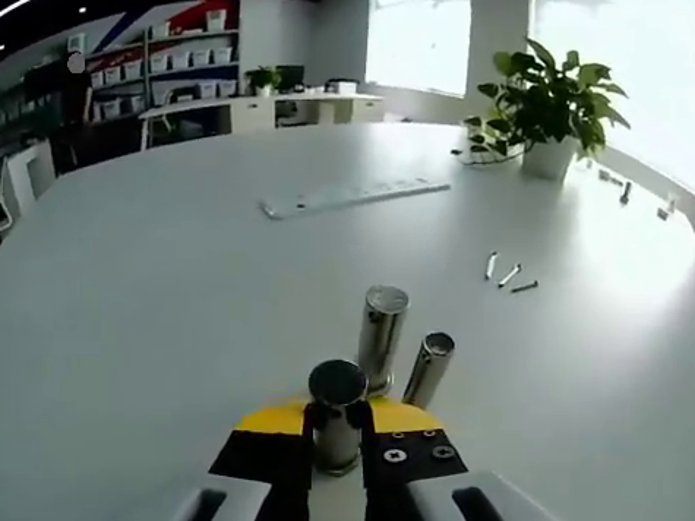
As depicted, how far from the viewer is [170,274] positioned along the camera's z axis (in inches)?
9.35

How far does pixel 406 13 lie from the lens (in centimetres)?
290.6

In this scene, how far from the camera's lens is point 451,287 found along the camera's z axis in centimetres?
25.0

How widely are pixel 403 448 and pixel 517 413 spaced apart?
121 millimetres

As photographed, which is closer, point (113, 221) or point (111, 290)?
point (111, 290)

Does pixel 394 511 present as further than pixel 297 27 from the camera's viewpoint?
No

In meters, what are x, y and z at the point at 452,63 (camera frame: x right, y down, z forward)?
(1.138, -2.074, 2.660)

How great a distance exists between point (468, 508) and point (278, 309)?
184 mm

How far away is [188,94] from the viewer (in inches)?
160.22

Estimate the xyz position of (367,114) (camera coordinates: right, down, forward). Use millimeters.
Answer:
(235, -1567, 3079)

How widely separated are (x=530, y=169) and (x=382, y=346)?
750mm

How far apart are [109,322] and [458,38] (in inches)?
139.76

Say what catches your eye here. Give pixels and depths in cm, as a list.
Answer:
- short grey metal pin (337, 384): 10.0 cm

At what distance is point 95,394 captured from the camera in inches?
5.11

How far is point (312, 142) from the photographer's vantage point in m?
0.68

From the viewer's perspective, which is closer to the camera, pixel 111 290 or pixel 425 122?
pixel 111 290

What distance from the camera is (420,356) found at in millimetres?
117

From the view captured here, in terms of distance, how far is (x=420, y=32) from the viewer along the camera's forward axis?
2847mm
